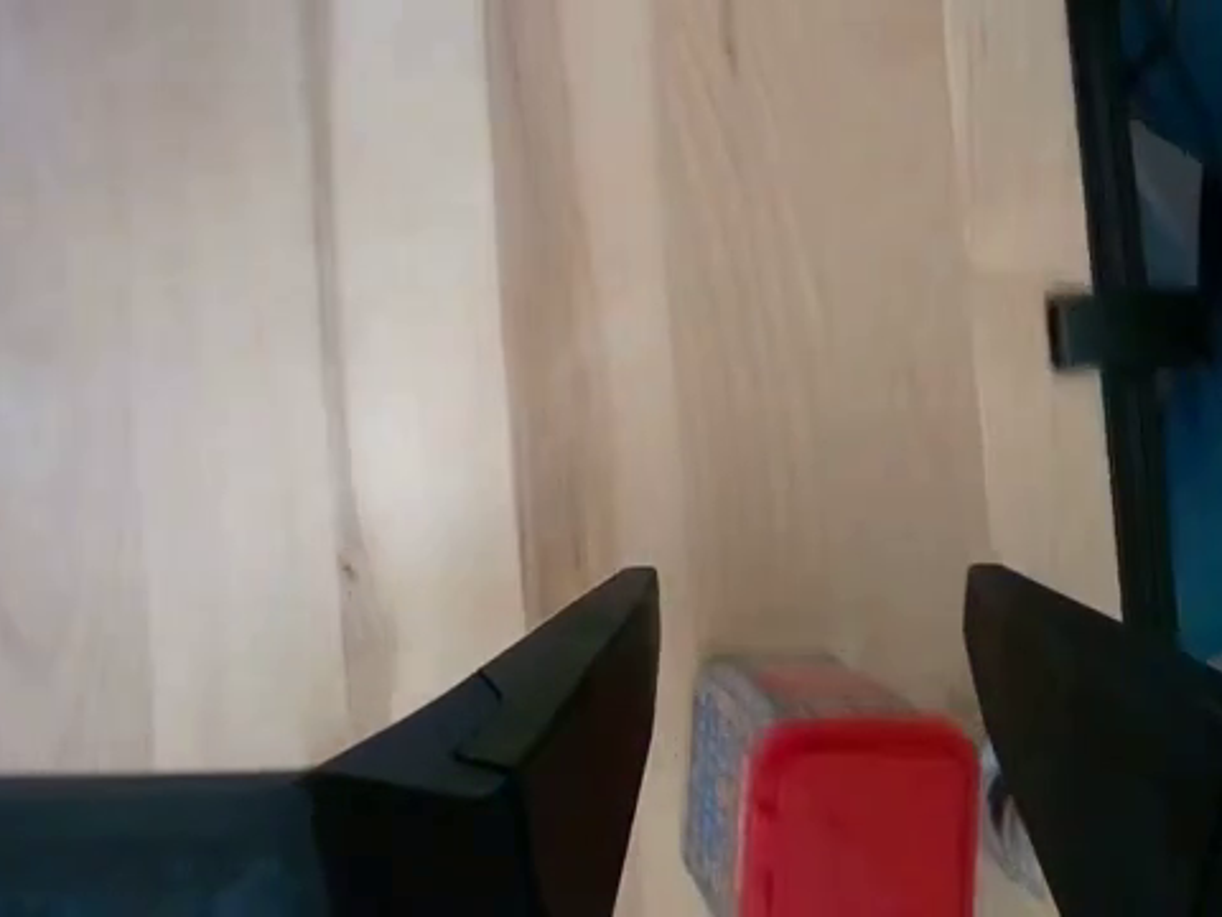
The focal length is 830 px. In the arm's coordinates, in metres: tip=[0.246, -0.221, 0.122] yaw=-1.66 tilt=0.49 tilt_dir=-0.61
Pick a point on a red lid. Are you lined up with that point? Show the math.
Red lid: pixel (861, 785)
Where the gripper would land: (648, 565)
Error right in the image ≈ 0.028 m
Error up in the image ≈ -0.038 m
Image right, in the arm's axes = (cos(yaw), sin(yaw)) = (cos(-1.66), sin(-1.66)) = (-0.089, -0.996)
Image up, in the arm's axes = (-sin(yaw), cos(yaw)) = (0.996, -0.089)
Move = error right × image right + error up × image up = 0.028 × (-0.089, -0.996) + (-0.038) × (0.996, -0.089) = (-0.040, -0.025) m
Target = tip + move = (0.246, -0.221) + (-0.040, -0.025) = (0.206, -0.246) m
Distance to move = √((-0.040)² + (-0.025)²) = 0.047 m
Lined up (within 0.02 m)? 0.047 ≥ 0.02, so no
